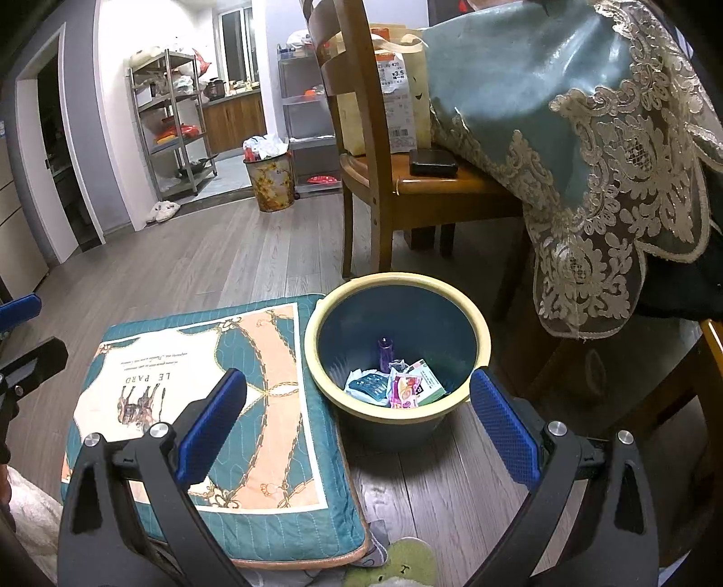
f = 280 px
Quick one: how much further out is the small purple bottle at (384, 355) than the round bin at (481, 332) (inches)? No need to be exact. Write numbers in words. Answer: seven inches
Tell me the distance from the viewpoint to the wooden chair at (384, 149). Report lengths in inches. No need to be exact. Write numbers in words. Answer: fourteen inches
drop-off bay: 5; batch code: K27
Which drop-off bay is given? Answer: Bay 5
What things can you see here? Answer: There is a round bin with small items in it, a teal and cream padded seat, a wooden chair, a lace-trimmed tablecloth and some metal shelves.
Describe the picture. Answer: A gripper with blue pads reaches toward an open tub on a grey wood floor, in a home with a kitchen area in the background.
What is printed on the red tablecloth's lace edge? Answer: The tablecloth is blue-green, not red, and its lace has a floral pattern.
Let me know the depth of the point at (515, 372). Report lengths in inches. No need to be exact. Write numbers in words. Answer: eighteen inches
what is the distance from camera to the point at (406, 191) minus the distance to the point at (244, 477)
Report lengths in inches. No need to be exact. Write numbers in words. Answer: six inches
